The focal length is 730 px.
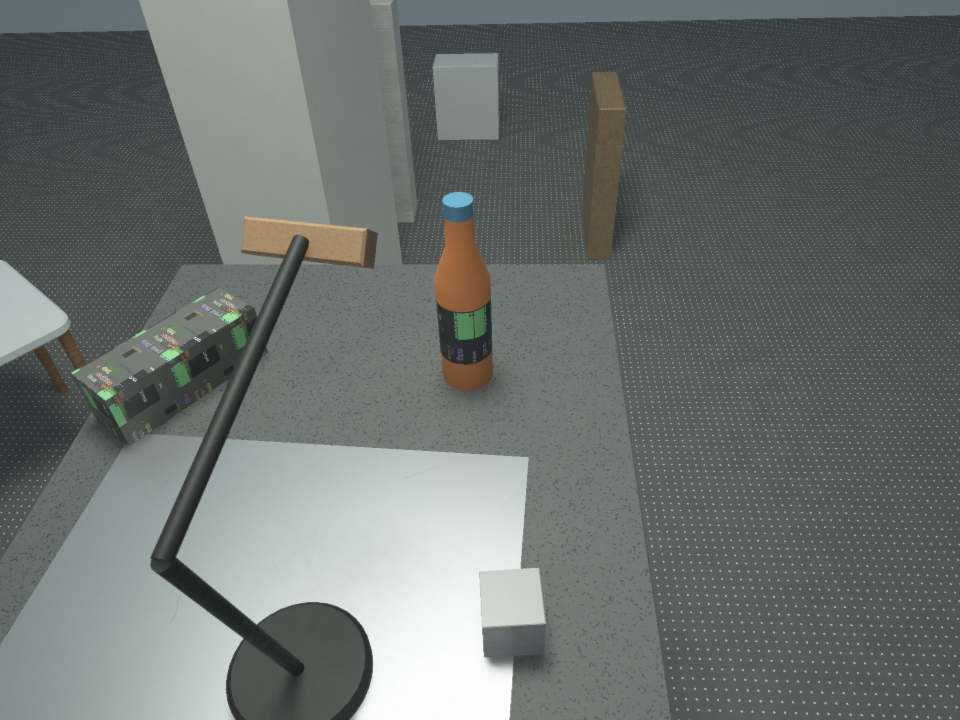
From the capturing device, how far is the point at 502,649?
0.59 m

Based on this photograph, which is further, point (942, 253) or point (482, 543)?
point (942, 253)

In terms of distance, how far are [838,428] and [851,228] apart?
3.518 feet

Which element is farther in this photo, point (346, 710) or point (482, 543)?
point (482, 543)

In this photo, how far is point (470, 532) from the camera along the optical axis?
0.69 metres

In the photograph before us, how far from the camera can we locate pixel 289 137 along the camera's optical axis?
4.557 ft

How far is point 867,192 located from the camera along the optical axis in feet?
9.43

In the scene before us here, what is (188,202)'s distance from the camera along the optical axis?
2.99 metres

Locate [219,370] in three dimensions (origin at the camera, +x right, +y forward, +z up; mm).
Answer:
(-305, 850, -12)

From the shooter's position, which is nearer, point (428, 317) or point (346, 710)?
point (346, 710)

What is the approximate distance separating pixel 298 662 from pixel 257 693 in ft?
0.13

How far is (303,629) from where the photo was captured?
607mm

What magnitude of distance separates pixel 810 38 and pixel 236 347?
4.39 m

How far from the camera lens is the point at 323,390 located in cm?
85.0

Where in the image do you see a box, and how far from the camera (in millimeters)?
(167,365), 789 millimeters

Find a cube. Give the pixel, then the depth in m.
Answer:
(512, 612), 0.578 m

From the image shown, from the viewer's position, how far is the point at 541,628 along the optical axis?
575mm

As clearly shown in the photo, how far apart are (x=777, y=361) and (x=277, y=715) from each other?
1.93m

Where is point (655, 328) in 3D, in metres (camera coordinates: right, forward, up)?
(0.553, 2.291, 0.099)
